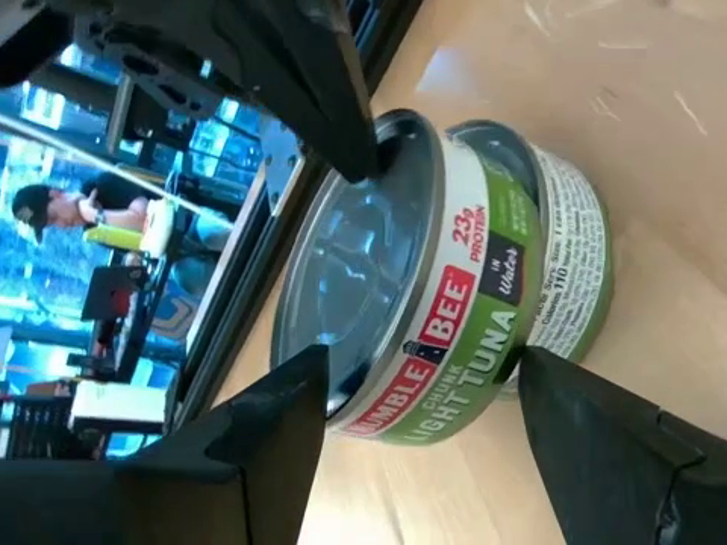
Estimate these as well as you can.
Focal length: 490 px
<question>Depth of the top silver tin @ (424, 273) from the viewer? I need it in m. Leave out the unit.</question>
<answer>0.099</answer>
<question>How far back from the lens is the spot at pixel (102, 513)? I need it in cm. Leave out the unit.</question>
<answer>3.6</answer>
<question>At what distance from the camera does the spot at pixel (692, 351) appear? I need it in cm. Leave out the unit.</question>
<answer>10.2</answer>
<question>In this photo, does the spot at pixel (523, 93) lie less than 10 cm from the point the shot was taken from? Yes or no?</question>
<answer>No.</answer>
